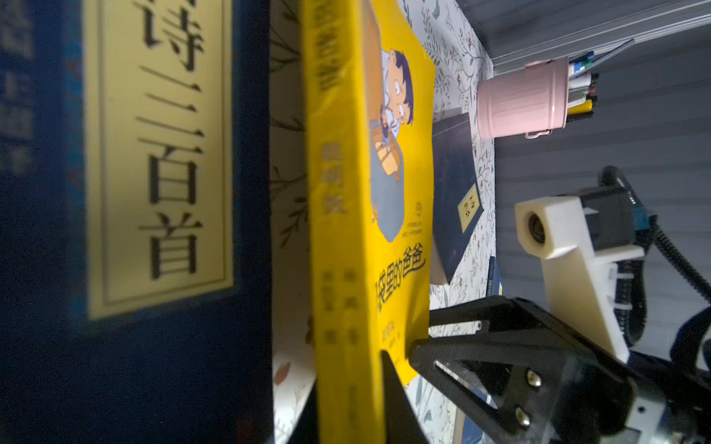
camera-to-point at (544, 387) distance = 11.9 cm.
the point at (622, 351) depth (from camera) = 12.7 cm.
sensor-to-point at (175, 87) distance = 6.2 cm.
